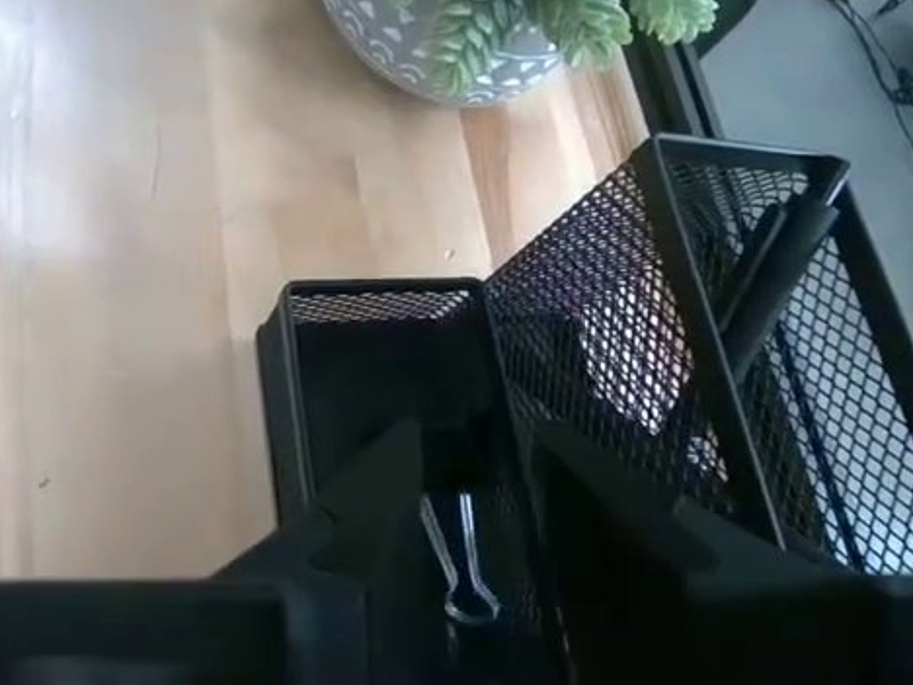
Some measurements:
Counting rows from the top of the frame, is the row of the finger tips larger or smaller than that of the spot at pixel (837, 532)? smaller
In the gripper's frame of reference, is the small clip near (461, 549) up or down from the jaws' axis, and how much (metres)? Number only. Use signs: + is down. +0.047
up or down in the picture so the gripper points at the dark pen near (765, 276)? up
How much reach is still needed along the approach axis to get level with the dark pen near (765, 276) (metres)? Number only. 0.028
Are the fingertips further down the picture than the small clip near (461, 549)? no
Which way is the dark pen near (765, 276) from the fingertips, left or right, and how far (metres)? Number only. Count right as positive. +0.058
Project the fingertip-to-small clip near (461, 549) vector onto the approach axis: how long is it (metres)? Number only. 0.030
